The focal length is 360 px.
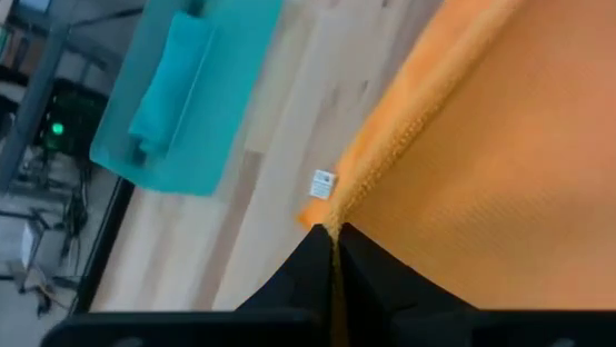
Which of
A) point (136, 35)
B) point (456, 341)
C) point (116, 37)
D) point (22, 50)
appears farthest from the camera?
point (116, 37)

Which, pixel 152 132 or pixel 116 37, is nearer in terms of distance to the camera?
pixel 152 132

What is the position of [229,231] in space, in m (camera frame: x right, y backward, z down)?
(-0.073, -0.331, 0.054)

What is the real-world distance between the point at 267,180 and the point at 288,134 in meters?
0.04

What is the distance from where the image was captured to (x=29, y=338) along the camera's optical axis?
2303mm

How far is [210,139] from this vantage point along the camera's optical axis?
1.137ft

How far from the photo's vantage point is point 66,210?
2299mm

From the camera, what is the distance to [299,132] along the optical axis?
312mm

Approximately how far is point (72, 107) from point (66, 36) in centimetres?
44.6

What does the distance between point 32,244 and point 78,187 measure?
1.952ft

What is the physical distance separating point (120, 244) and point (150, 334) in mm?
476

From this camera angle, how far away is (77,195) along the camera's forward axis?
2263 millimetres

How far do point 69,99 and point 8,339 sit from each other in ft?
6.09

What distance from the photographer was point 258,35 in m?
0.36

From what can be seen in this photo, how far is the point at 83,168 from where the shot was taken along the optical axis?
7.358ft

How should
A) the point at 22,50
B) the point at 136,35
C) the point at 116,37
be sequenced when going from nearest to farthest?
the point at 136,35 → the point at 22,50 → the point at 116,37

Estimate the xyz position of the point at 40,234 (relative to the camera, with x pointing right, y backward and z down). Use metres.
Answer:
(-1.860, -2.413, 0.421)

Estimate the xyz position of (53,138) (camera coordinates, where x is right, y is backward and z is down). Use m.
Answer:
(-1.349, -1.851, -0.186)

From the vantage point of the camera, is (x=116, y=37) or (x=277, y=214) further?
(x=116, y=37)

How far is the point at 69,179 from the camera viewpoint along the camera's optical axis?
2211 mm

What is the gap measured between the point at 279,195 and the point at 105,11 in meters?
2.87

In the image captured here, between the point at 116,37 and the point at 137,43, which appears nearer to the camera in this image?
the point at 137,43

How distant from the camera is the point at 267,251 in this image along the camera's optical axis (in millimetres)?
298
